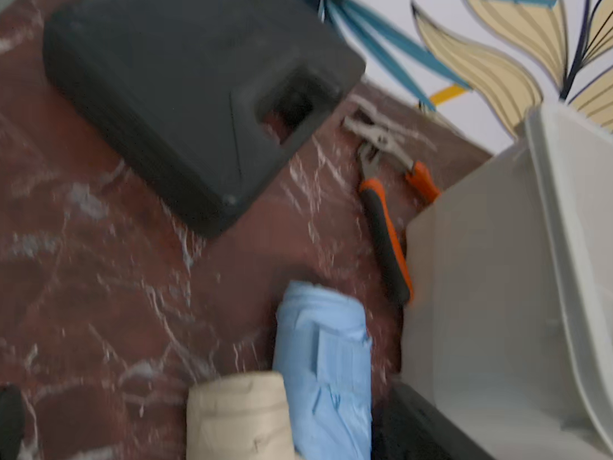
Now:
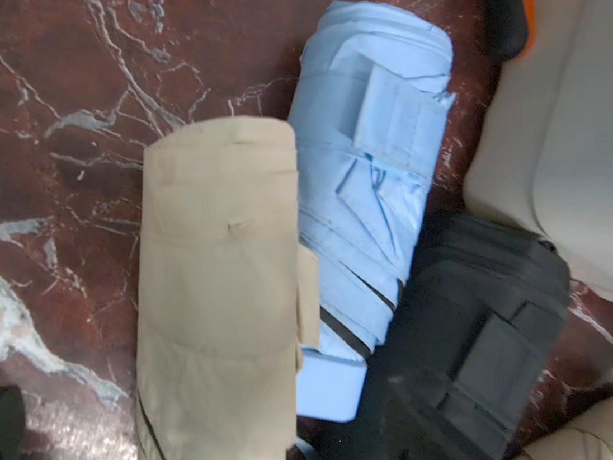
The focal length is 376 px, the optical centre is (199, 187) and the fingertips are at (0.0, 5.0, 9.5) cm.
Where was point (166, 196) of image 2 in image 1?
[207, 427]
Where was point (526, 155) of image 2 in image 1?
[425, 374]
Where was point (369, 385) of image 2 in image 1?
out of view
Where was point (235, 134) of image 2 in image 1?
[252, 385]
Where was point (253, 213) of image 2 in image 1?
[267, 434]
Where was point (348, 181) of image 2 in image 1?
[318, 404]
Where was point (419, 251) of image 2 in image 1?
[374, 454]
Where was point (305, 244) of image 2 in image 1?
[298, 454]
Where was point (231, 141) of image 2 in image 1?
[250, 389]
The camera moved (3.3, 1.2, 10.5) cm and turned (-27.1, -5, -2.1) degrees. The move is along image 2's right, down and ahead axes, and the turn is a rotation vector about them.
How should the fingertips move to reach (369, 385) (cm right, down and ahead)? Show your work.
Match in image 1: out of view, so can't triangulate
Depth by eye ~ 15.5 cm
Right of the camera ~ 7.0 cm
Down from the camera ~ 7.6 cm
From the fingertips = (right, down, depth) - fingertips = (7.0, 7.6, 15.5) - (0.0, 5.0, 9.5) = (7.0, 2.6, 6.0) cm
Between the fingers? no
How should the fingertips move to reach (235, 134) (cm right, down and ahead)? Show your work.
Match in image 1: (252, 385)
Lens distortion: small, but non-square pixels can throw off triangulation
Depth by eye ~ 10.4 cm
Right of the camera = (x - centre x) * depth / focal length = (235 - 199) * 10.4 / 376 = 1.0 cm
Down from the camera = (y - centre y) * depth / focal length = (134 - 187) * 10.4 / 376 = -1.5 cm
From the fingertips = (right, down, depth) - fingertips = (1.0, -1.5, 10.4) - (0.0, 5.0, 9.5) = (1.0, -6.5, 0.9) cm
Between the fingers? no
